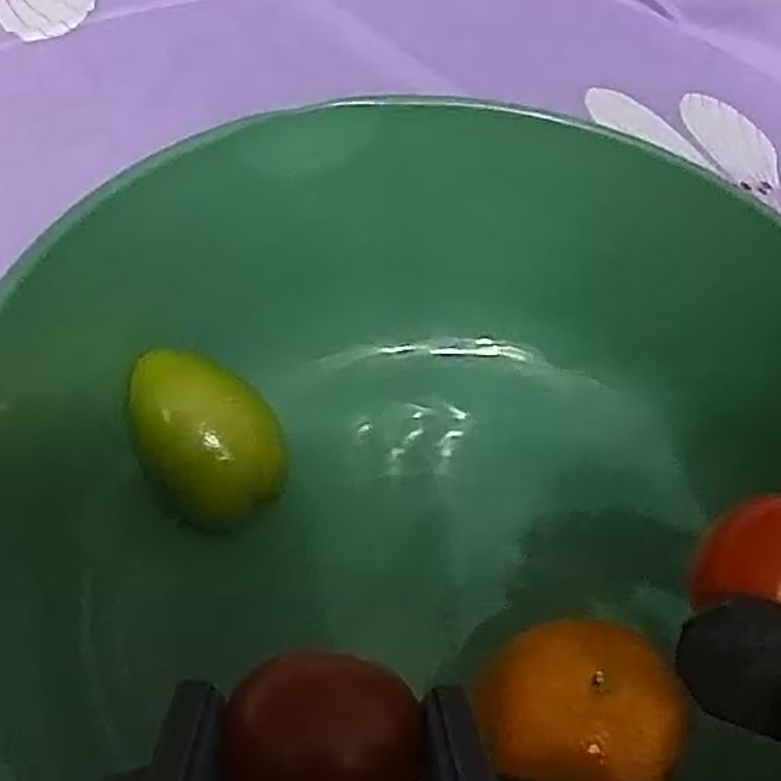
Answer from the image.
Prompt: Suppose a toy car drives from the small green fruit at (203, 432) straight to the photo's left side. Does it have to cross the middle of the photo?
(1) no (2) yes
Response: 1

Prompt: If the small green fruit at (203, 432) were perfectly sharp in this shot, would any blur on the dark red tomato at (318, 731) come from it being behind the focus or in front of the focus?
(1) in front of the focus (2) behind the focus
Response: 1

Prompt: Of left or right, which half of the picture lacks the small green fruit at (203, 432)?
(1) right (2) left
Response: 1

